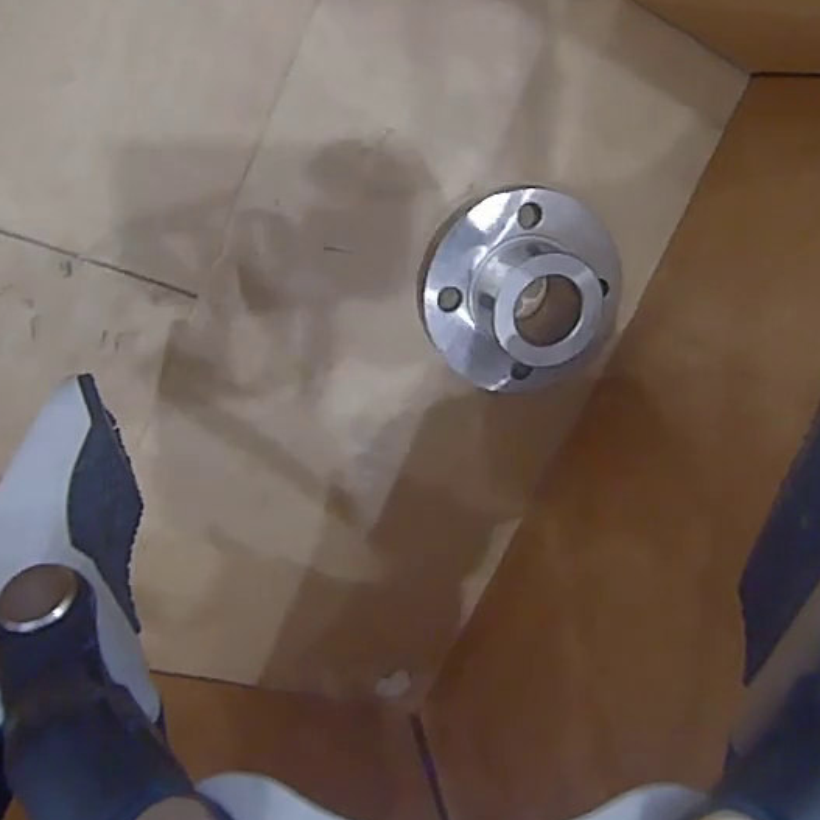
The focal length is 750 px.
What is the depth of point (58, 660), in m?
0.076
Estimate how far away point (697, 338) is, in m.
0.192
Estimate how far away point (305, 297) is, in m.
0.192
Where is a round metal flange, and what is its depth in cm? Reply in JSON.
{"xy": [522, 274], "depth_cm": 19.1}
